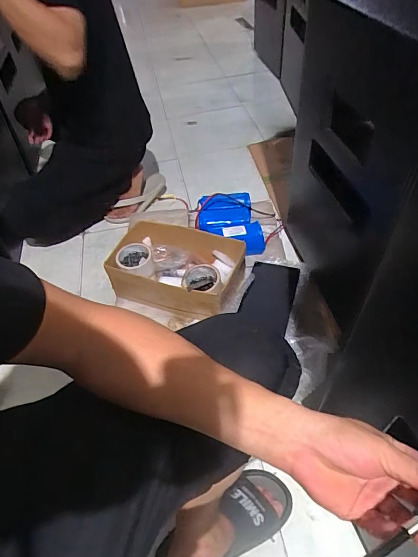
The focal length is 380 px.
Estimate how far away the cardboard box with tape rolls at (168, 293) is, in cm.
94.6
